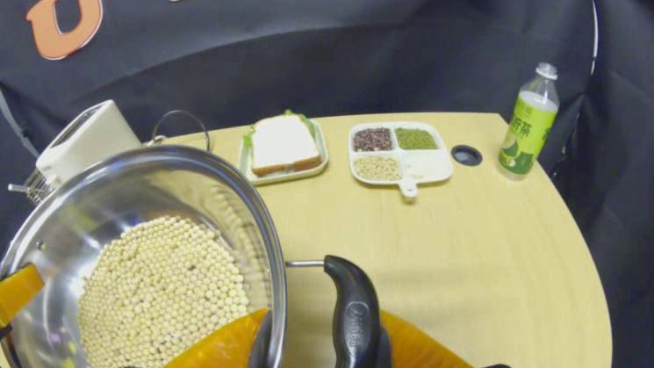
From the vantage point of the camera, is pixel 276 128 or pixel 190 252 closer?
pixel 190 252

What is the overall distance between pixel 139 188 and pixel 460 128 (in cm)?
54.7

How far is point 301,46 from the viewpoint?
0.559m

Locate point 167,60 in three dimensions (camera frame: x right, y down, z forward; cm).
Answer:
(-36.8, -34.1, 52.8)

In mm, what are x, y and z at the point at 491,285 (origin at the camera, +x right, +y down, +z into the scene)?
(201, 133, 278)

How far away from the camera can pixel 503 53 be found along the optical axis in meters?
0.542

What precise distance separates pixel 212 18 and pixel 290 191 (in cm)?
47.0

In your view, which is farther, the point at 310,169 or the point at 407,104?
the point at 407,104

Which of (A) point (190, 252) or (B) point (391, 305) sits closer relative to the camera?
(A) point (190, 252)

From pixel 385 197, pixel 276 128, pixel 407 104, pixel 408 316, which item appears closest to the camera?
pixel 408 316

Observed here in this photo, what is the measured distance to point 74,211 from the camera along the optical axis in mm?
178

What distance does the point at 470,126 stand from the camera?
0.522 m

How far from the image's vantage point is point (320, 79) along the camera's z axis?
2.042 ft

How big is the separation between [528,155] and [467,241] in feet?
0.621

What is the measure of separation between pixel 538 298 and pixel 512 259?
71mm

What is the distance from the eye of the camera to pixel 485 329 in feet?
0.782

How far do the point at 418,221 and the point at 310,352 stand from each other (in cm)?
23.2

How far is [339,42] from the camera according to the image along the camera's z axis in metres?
0.555

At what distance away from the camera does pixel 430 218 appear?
1.198ft

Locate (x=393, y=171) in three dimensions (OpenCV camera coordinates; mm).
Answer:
(101, -22, 418)

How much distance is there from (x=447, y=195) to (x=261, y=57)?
505 millimetres

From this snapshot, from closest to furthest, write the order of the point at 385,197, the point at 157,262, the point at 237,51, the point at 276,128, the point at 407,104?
the point at 157,262 → the point at 385,197 → the point at 276,128 → the point at 237,51 → the point at 407,104

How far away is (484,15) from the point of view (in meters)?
0.471
